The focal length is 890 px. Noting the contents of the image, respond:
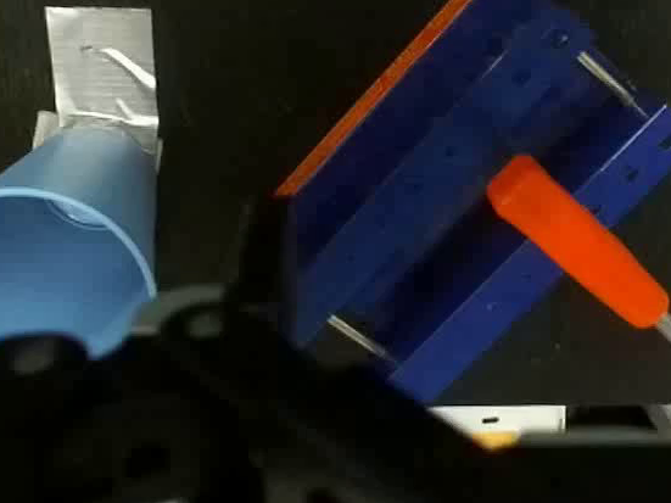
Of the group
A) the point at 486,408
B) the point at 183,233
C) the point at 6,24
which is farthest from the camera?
the point at 486,408

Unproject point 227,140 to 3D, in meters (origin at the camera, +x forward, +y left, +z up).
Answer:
(0.441, 0.053, 0.055)

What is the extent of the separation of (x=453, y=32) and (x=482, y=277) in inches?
4.34

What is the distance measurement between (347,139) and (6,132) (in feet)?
0.544

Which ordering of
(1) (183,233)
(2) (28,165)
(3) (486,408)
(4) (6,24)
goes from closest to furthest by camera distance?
(2) (28,165) → (4) (6,24) → (1) (183,233) → (3) (486,408)

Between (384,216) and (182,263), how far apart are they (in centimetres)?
13.7

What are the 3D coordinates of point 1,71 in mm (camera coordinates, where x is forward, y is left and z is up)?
(421, 154, 84)

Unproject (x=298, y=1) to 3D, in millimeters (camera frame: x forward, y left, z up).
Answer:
(413, 17, 117)

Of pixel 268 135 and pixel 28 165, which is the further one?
pixel 268 135

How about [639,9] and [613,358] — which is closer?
[639,9]

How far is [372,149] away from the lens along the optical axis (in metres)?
0.395

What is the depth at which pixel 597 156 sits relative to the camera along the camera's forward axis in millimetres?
386

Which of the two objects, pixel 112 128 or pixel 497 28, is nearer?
pixel 497 28

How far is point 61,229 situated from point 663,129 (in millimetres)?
281

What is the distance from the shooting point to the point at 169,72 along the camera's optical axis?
42.4 cm

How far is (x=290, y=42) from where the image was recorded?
1.381ft

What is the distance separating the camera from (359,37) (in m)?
0.421

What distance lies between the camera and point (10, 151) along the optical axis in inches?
17.28

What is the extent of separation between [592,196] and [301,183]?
5.17 inches

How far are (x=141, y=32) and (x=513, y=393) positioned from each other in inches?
11.14

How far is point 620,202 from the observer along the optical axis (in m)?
0.383

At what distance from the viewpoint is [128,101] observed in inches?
16.92

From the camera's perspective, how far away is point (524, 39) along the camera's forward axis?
35.1cm
